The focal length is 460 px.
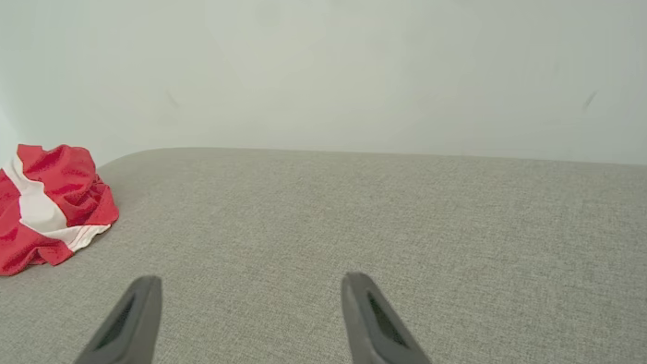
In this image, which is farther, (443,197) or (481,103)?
(481,103)

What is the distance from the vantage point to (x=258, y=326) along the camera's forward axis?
24.3 centimetres

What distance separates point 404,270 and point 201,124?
0.581 metres

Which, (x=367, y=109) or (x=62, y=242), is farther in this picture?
(x=367, y=109)

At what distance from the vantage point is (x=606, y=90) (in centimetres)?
50.3

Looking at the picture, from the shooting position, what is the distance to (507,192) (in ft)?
1.102

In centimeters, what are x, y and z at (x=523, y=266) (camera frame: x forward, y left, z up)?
(25.6, -10.9, -4.7)

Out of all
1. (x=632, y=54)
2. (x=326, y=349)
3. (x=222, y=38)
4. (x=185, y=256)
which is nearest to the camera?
(x=326, y=349)

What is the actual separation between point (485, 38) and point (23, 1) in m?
0.809

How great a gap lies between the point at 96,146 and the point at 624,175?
35.45 inches

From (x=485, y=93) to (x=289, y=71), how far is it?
0.254 m

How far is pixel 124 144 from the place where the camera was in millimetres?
884

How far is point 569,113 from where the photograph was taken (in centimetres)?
52.5

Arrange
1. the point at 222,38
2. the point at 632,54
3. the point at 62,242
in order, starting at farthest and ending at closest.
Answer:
the point at 222,38 > the point at 632,54 > the point at 62,242

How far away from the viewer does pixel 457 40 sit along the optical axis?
1.799 ft

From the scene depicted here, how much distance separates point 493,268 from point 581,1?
34.5cm

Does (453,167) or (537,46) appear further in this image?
(537,46)

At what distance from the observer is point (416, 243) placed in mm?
289

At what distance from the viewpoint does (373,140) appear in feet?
2.096

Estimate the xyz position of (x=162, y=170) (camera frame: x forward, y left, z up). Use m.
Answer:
(0.509, 0.183, 0.015)

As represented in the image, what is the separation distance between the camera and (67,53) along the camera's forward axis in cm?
85.0

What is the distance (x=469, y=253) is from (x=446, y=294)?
0.128 ft

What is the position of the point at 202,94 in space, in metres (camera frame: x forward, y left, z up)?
(0.743, 0.195, 0.139)
